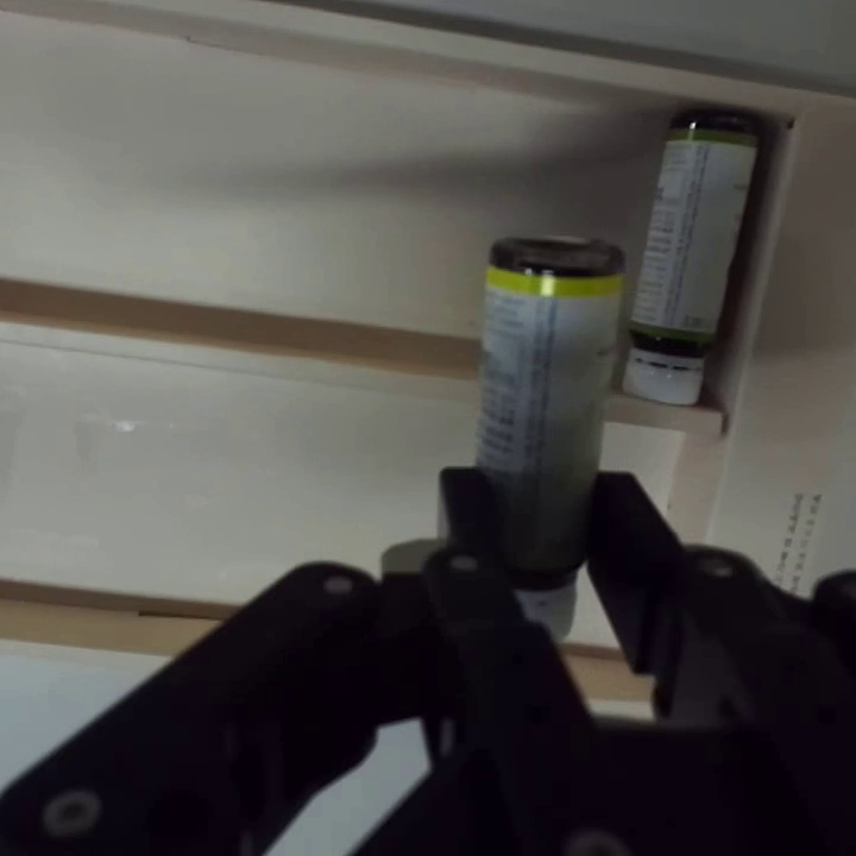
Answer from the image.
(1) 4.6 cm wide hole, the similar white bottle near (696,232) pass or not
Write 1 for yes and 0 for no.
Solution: 1
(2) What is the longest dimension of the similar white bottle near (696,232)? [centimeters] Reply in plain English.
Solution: The actual length of the similar white bottle near (696,232) is close to 8 cm.
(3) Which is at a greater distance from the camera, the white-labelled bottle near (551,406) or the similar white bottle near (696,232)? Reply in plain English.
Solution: In this photo, of the white-labelled bottle near (551,406) and the similar white bottle near (696,232), the more distant one is the similar white bottle.
